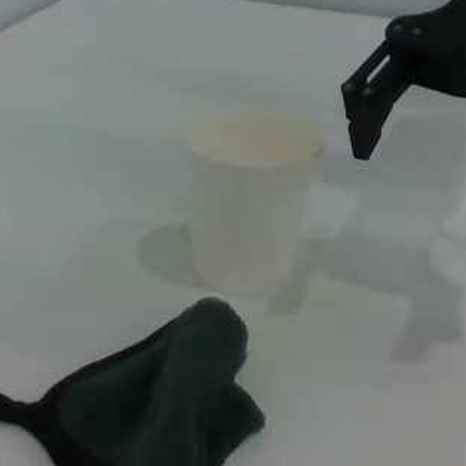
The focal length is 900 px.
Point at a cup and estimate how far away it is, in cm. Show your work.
Position in the image: (227, 239)
Opposite edges: (257, 112), (257, 294)
Size in the image = 294 - 112 = 182 px
Physical size ≈ 9.8 cm
Depth = focal length * physical size / size in the image = 900 * 9.8 / 182 = 48.5 cm
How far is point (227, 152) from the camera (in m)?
0.481
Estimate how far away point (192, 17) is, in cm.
88.4
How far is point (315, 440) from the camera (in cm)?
38.3
